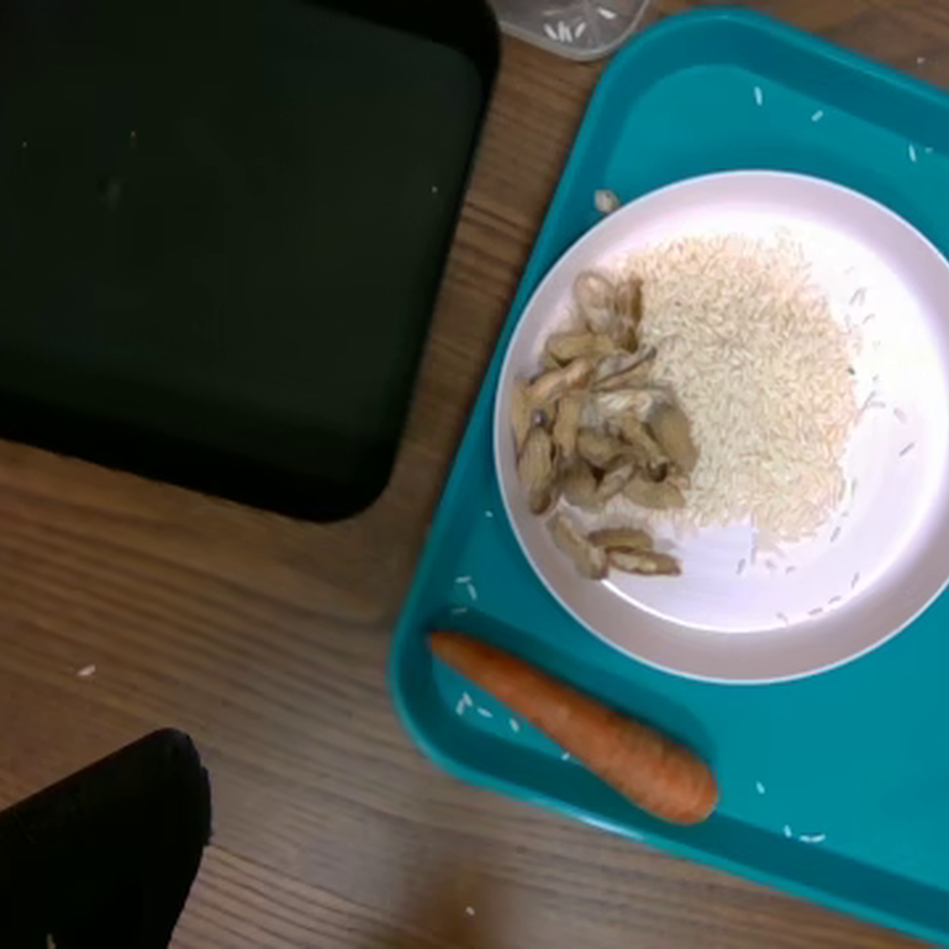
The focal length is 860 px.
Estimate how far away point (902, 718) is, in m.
0.35
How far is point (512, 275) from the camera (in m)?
0.32
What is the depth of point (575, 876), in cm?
35.1
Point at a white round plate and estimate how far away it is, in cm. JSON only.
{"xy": [768, 615], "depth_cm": 33.7}
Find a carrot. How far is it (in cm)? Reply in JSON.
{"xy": [649, 768], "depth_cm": 32.0}
